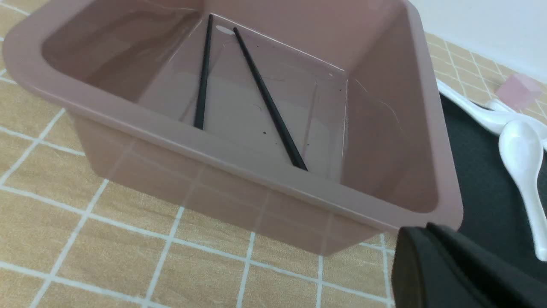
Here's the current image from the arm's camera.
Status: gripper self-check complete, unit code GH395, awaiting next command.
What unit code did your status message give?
Unit code GH395
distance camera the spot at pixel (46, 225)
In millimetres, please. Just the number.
212
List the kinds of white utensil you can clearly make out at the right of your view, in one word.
Spoons
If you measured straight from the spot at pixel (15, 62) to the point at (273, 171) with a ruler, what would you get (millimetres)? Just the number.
115
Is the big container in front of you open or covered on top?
It is open on top, with no lid on it.
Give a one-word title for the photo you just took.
Tabletop
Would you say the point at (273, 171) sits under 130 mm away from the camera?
No
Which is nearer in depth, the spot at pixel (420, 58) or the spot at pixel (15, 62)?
spot at pixel (15, 62)
